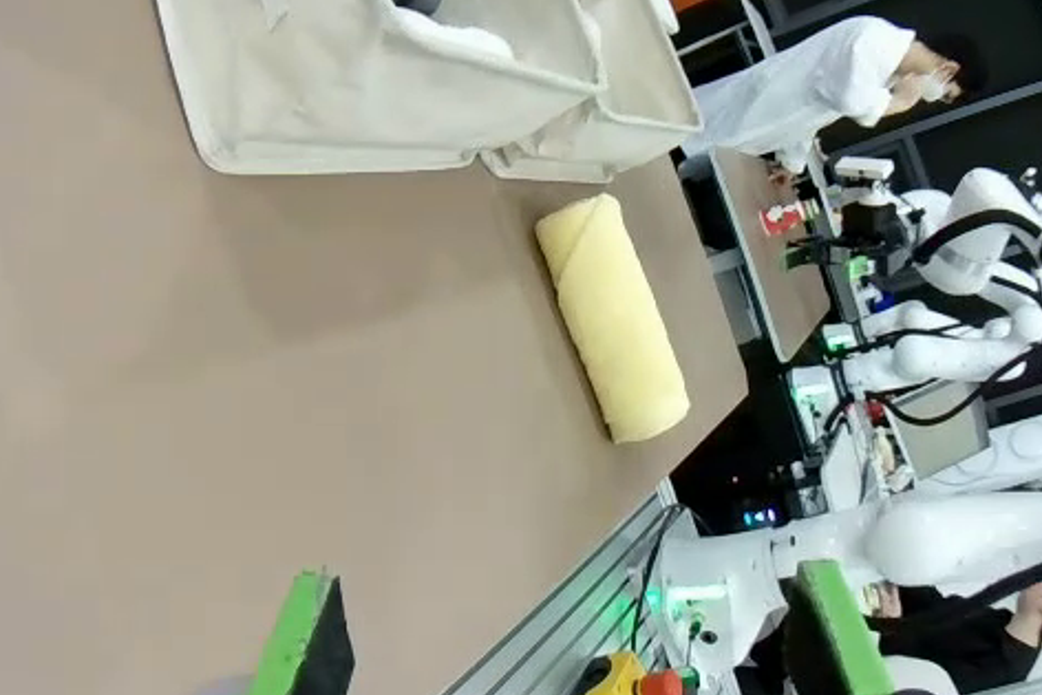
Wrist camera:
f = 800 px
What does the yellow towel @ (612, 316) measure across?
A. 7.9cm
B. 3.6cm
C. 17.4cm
A.
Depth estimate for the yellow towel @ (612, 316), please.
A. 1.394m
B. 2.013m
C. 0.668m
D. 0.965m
C.
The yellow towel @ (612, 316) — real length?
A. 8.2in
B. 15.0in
A.
